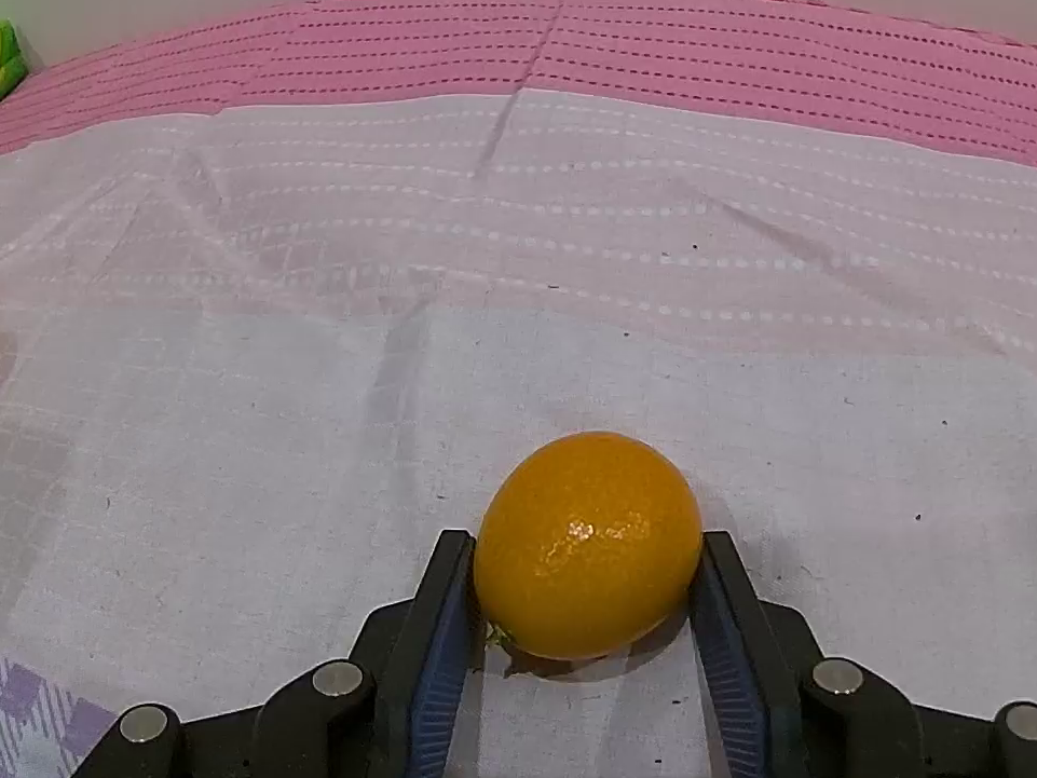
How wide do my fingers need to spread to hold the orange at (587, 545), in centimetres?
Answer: The breadth of the orange at (587, 545) is about 3.4 cm.
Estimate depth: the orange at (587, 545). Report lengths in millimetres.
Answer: Measured from the camera, the orange at (587, 545) is 95 mm away.
